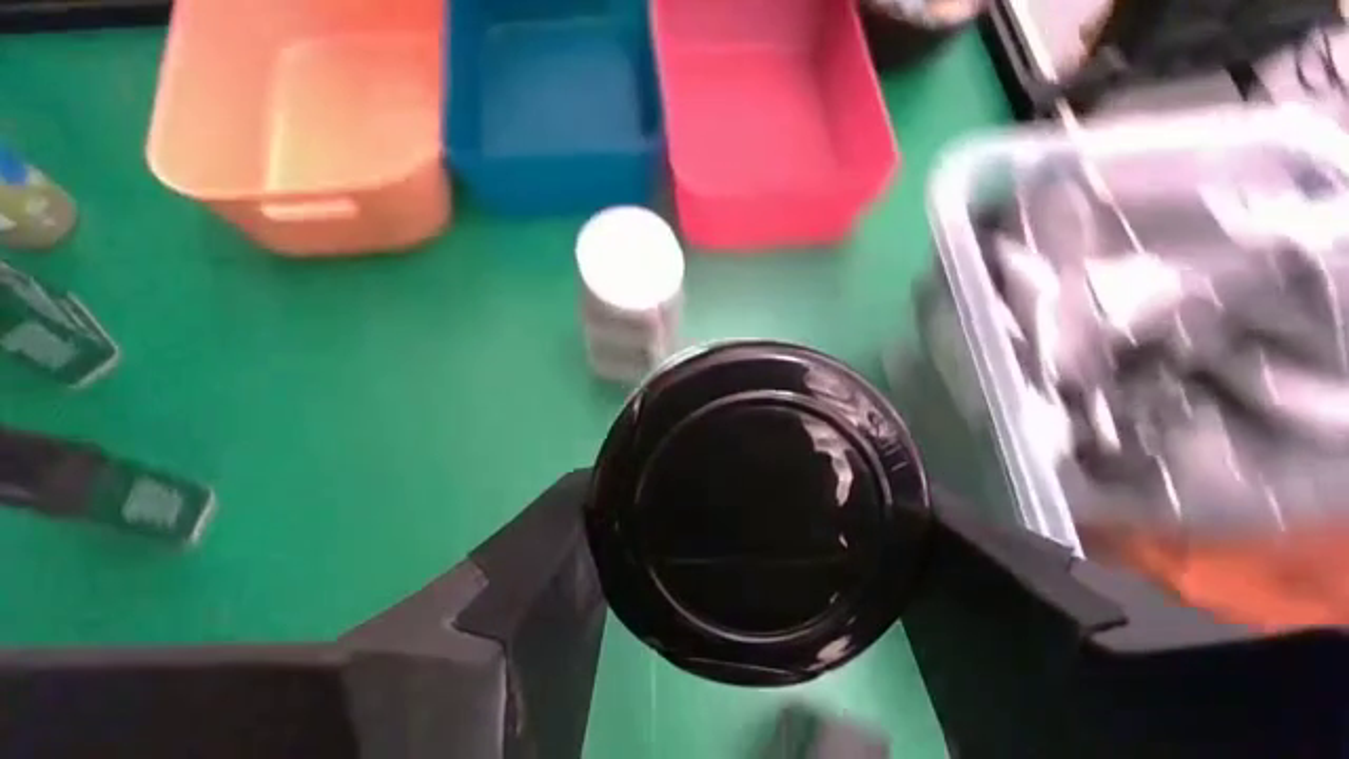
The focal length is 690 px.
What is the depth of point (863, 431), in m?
0.087
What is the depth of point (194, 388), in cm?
38.6
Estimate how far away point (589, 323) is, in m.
0.332
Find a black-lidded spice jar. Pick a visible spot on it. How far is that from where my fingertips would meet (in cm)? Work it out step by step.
Where the fingertips would meet: pixel (748, 501), depth ≈ 10.9 cm
Black-lidded spice jar: pixel (761, 517), depth ≈ 8.8 cm
Ahead = object depth - fingertip depth = 8.8 - 10.9 = -2.1 cm
Right of the fingertips ≈ 0.0 cm
Down from the fingertips ≈ -0.1 cm
Straight-line distance = sqrt(ahead^2 + right^2 + down^2) = sqrt((-2.1)^2 + 0.0^2 + (-0.1)^2) = 2.1 cm
